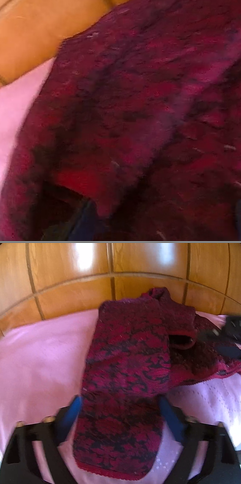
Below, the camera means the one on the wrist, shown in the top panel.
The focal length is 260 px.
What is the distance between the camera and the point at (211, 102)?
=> 17.1cm
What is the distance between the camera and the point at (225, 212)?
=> 11.0cm
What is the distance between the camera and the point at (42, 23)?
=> 53.2cm
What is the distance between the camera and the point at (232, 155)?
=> 13.7cm
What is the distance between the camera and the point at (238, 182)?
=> 12.3cm
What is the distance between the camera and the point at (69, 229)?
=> 9.1cm
